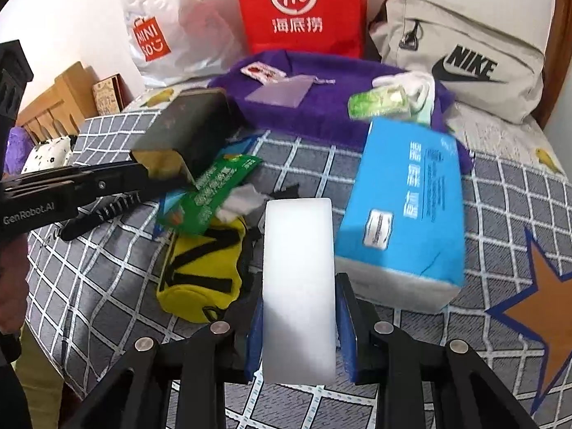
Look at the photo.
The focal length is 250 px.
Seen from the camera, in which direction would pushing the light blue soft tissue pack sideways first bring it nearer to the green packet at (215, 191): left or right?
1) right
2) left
2) left
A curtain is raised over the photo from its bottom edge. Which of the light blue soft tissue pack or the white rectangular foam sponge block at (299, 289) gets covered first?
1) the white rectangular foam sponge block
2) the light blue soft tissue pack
1) the white rectangular foam sponge block
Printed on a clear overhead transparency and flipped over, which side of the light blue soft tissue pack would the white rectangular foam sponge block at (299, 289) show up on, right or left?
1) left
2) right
2) right
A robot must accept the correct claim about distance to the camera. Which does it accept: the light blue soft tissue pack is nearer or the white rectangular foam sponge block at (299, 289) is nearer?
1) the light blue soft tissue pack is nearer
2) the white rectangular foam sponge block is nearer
2) the white rectangular foam sponge block is nearer
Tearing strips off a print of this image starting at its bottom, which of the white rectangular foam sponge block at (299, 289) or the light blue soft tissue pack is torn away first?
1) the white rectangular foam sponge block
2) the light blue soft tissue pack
1) the white rectangular foam sponge block
